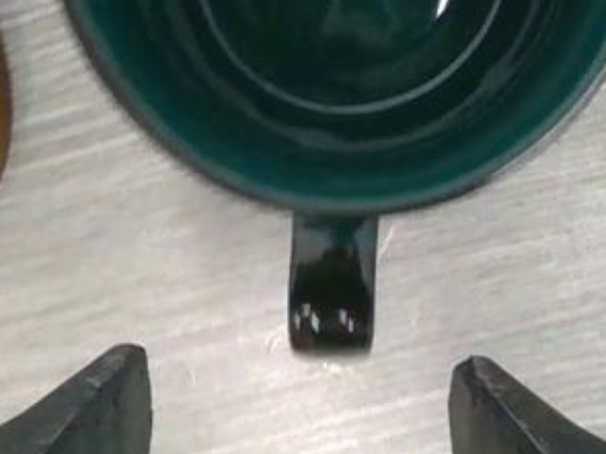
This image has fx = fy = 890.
How far does the camera sit from point 508,360? Measure in cm. Leave out the unit. 24.1
distance camera point 237,344
Measure in cm. Leave out the unit. 24.5
Report the depth value at point 502,233. Measure in cm. Leave out the unit. 23.3
Depth to point 15,60, please. Measure in cm. Leave out the unit. 23.2
What depth would a depth sensor at the camera report for point 598,432? Measure in cm. Leave out the unit. 24.4
Between point 263,428 and point 502,233, what's the distance? Measure in cm. Leave out the unit. 8.6
Looking at this photo, what's the depth of point 130,358? Measure in cm. Leave out the unit. 14.0
